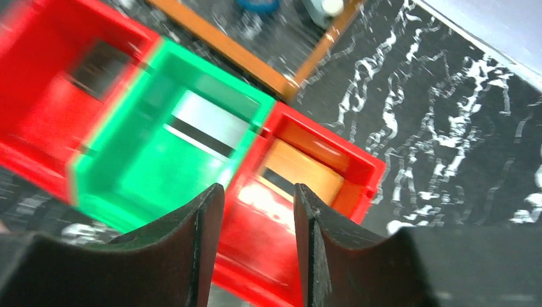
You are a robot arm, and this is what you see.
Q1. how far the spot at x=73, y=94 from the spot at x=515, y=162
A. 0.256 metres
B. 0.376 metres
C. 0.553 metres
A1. C. 0.553 metres

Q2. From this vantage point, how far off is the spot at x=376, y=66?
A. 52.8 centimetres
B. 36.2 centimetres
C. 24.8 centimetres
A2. B. 36.2 centimetres

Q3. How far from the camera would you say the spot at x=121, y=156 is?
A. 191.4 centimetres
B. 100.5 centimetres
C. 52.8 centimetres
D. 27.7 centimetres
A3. D. 27.7 centimetres

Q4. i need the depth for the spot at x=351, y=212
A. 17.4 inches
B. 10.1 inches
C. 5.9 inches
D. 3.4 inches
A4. B. 10.1 inches

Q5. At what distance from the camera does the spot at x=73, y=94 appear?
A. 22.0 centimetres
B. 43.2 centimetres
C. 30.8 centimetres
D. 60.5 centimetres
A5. C. 30.8 centimetres

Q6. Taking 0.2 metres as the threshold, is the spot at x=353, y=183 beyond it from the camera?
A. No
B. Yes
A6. B. Yes

